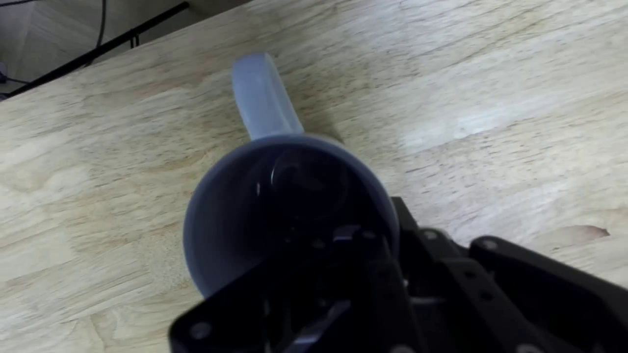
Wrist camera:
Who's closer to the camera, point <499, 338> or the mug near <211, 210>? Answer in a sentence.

Looking at point <499, 338> and the mug near <211, 210>, the camera sits closer to point <499, 338>.

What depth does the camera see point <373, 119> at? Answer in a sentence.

The depth of point <373, 119> is 26 centimetres.

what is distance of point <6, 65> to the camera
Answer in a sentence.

Point <6, 65> appears at a camera distance of 100 centimetres.

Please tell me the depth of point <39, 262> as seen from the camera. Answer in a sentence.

Point <39, 262> appears at a camera distance of 31 centimetres.

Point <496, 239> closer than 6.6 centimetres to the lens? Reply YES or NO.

NO

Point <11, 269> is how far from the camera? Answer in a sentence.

In this image, the depth of point <11, 269> is roughly 31 centimetres.

